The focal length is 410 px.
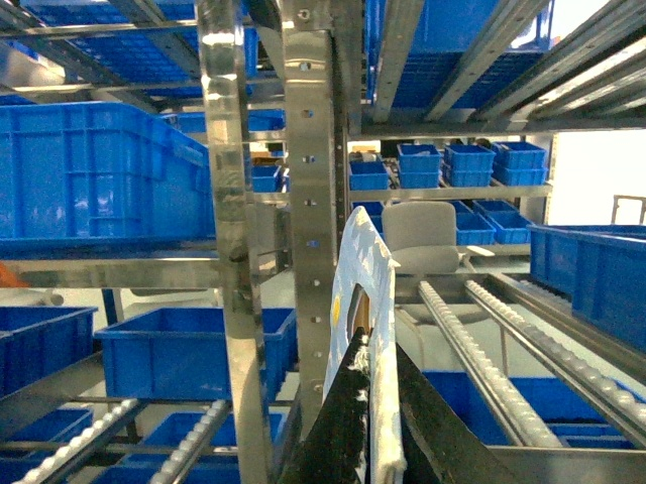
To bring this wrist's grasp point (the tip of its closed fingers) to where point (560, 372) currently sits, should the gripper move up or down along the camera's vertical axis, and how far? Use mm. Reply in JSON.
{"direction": "down", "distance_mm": 189}

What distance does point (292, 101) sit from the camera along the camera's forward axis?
438 millimetres

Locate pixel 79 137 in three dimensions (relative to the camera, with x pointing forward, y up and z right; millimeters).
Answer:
(472, 133, -299)

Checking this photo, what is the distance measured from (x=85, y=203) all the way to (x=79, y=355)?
1.005 metres

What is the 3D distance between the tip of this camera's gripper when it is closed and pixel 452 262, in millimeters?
1914

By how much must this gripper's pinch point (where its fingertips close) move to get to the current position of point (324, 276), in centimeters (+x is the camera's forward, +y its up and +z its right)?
(38.6, -0.9, -2.0)

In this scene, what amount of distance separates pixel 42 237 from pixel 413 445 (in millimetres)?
551

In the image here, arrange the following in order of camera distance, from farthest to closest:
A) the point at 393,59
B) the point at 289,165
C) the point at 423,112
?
the point at 423,112
the point at 393,59
the point at 289,165

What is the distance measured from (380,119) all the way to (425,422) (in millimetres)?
1022

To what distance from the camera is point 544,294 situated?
1039 mm

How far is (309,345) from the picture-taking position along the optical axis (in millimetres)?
510

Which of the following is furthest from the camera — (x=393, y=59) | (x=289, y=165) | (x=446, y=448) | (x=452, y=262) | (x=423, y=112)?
(x=452, y=262)

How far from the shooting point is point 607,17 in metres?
0.545

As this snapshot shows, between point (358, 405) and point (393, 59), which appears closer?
point (358, 405)

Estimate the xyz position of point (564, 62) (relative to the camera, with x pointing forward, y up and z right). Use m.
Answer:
(0.684, 0.322, 0.392)

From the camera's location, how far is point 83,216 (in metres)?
0.480

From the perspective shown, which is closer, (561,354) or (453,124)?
(561,354)

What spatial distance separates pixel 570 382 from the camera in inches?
26.08

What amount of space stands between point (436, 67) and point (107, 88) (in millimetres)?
732

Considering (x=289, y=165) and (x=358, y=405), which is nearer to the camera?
(x=358, y=405)

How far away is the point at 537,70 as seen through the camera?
0.761 metres

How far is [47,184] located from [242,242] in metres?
0.250

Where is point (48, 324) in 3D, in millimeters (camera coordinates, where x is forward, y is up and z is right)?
(1128, -208, -801)

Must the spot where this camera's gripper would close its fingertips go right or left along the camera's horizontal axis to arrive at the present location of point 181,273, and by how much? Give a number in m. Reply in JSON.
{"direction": "left", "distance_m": 0.185}

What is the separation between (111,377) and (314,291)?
795 mm

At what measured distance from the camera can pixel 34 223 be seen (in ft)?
1.582

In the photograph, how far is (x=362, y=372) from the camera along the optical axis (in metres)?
0.078
